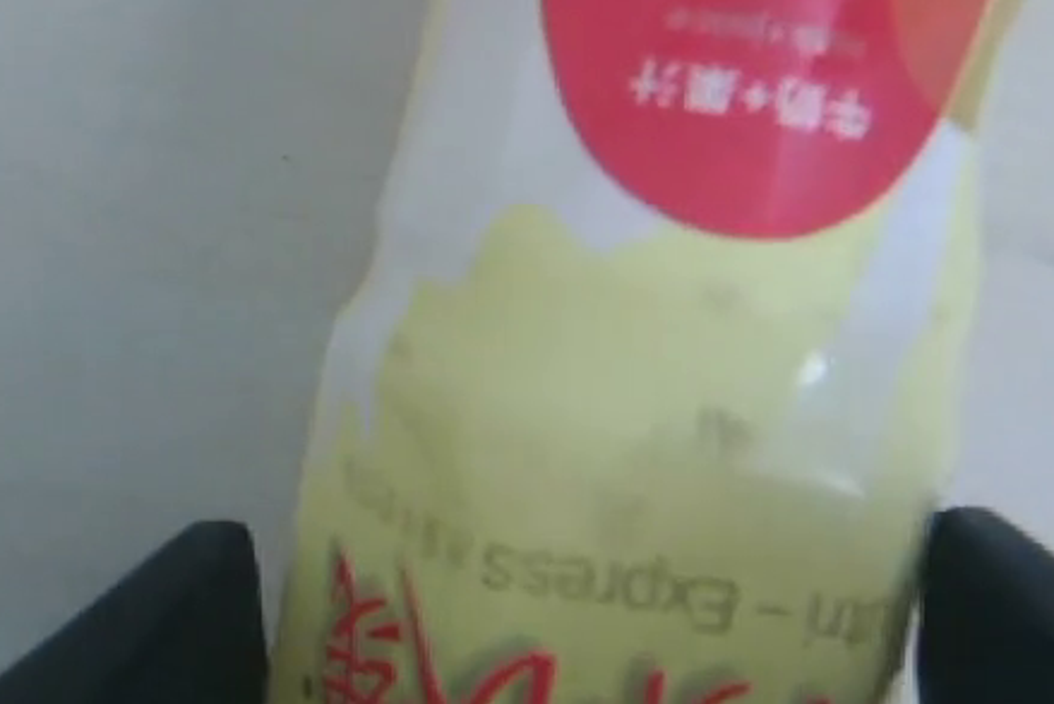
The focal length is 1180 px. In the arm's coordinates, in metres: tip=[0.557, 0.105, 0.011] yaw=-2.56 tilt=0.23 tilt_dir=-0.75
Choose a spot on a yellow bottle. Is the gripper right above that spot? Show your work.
Yellow bottle: pixel (678, 414)
Spot straight below the gripper: (592, 607)
Error right in the picture ≈ 0.006 m
Error up in the picture ≈ 0.028 m
Picture right, in the arm's axes = (cos(yaw), sin(yaw)) = (cos(-2.56), sin(-2.56)) = (-0.836, -0.549)
Picture up, in the arm's axes = (-sin(yaw), cos(yaw)) = (0.549, -0.836)
Move = error right × picture right + error up × picture up = 0.006 × (-0.836, -0.549) + 0.028 × (0.549, -0.836) = (0.010, -0.027) m
New position = tip + move = (0.557, 0.105) + (0.010, -0.027) = (0.567, 0.078) m
Distance to move = √(0.010² + (-0.027)²) = 0.029 m
Lined up (within 0.02 m)? 0.029 ≥ 0.02, so no
